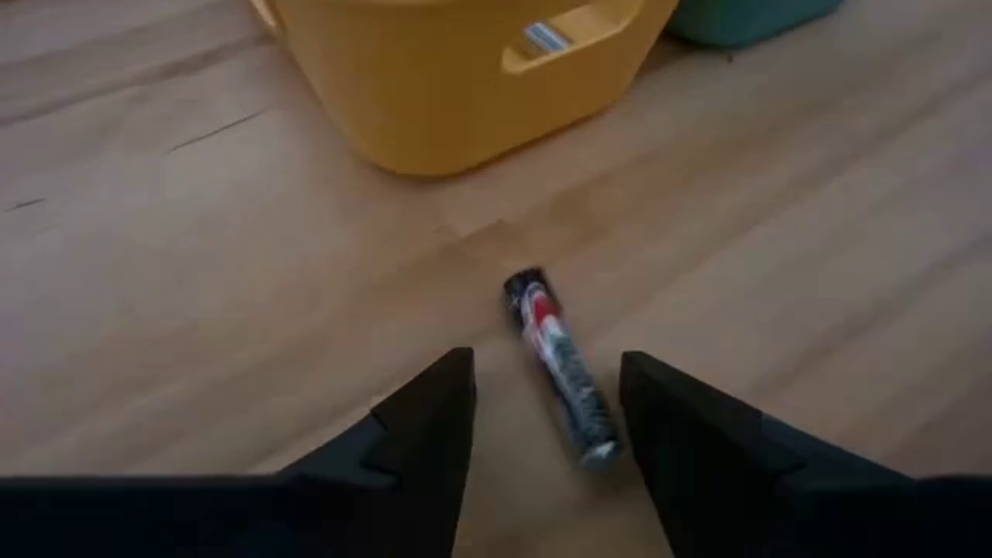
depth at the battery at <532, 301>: 11.2 cm
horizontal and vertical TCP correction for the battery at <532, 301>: left 0.3 cm; up 1.3 cm
